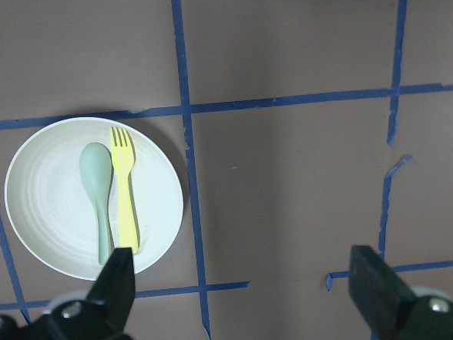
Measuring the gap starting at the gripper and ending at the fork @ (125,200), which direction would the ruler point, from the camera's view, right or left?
left
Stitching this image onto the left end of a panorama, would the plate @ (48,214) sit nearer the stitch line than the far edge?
no
